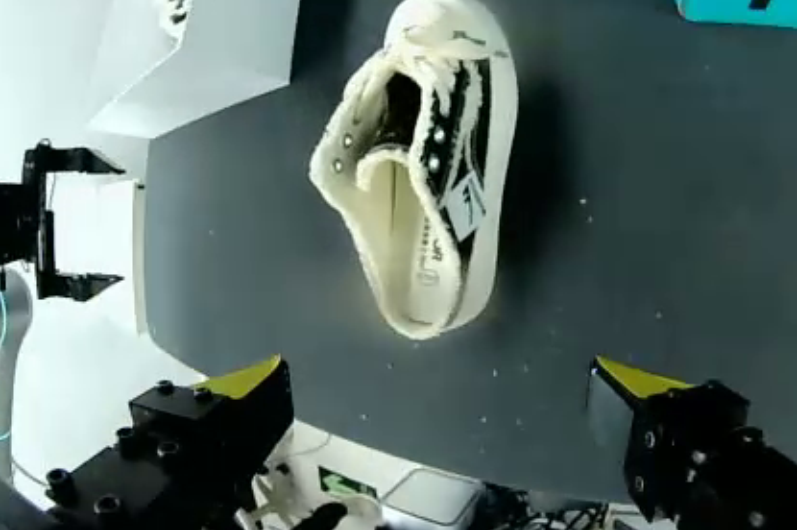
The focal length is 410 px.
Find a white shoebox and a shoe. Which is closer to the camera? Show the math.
White shoebox: at (208, 2), depth ≈ 29.1 cm
Shoe: at (419, 166), depth ≈ 21.1 cm
Depths: 21.1 < 29.1
Closer: shoe
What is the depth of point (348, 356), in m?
0.360
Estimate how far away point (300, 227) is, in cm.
38.7
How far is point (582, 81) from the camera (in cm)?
26.8
